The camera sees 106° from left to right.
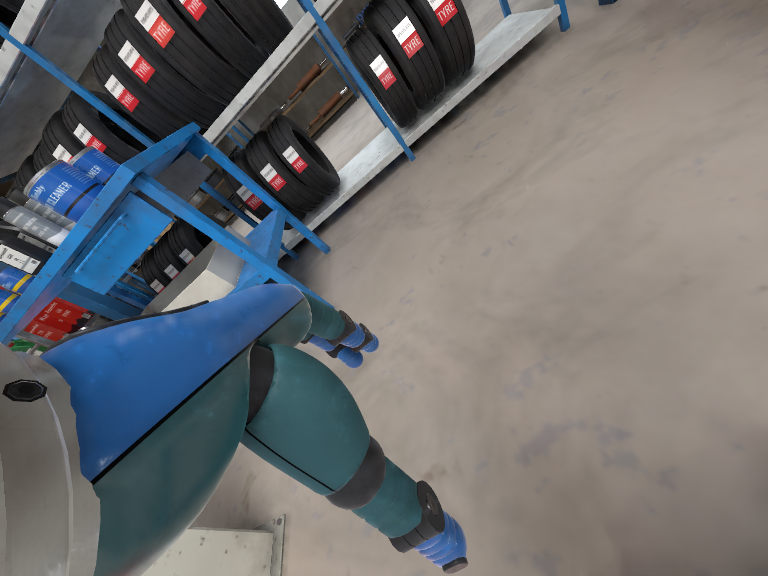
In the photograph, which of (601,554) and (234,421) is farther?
(601,554)

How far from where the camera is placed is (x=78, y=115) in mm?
1515

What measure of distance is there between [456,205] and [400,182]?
0.62 meters

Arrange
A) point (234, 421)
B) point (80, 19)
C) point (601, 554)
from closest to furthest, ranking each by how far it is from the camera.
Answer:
point (234, 421) → point (601, 554) → point (80, 19)

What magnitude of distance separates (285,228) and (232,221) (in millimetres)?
3809

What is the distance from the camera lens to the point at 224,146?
4.77 m

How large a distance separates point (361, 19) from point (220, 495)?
202.77 inches

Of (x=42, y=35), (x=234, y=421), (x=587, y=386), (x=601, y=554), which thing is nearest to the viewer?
(x=234, y=421)

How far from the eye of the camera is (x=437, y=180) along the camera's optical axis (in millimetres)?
1566

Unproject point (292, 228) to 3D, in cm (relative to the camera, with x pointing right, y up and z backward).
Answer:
(-73.1, 47.5, -231.0)

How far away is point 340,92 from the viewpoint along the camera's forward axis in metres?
4.37

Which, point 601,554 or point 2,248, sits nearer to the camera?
point 601,554

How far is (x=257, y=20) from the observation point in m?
1.39

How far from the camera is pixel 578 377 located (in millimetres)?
675

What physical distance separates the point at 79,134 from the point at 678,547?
265.2 centimetres

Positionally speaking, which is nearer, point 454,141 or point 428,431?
point 428,431

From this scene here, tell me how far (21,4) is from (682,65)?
2671 millimetres

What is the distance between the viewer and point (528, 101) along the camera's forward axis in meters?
1.44

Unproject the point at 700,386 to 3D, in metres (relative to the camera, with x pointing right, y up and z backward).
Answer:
(0.598, -0.186, -0.547)

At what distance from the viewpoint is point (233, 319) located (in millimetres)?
81

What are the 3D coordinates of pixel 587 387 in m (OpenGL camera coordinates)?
(0.460, -0.225, -0.654)

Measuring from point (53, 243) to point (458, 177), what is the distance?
1.66 metres

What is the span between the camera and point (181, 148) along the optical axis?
136.1 cm
